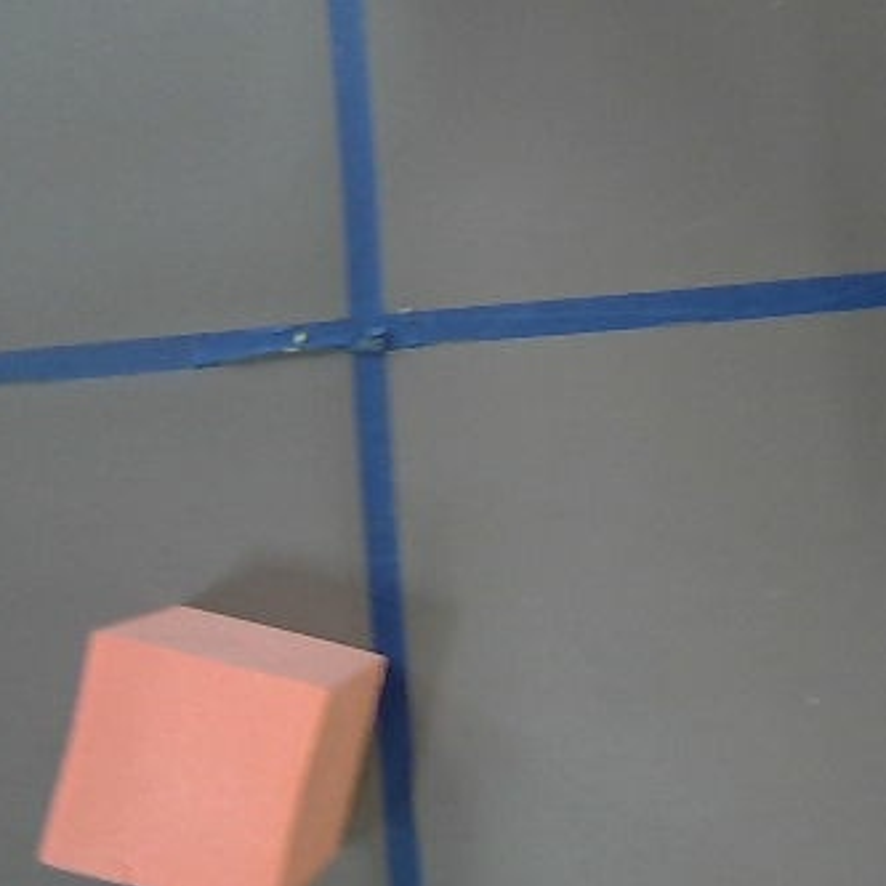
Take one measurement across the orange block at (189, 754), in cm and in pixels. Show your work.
True size ≈ 7.9 cm
Edges: (71, 725), (353, 795)
Size in the image = sqrt((353 - 71)^2 + (795 - 725)^2) = 291 px
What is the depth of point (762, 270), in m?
0.346
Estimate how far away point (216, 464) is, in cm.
35.6
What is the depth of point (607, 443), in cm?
35.1
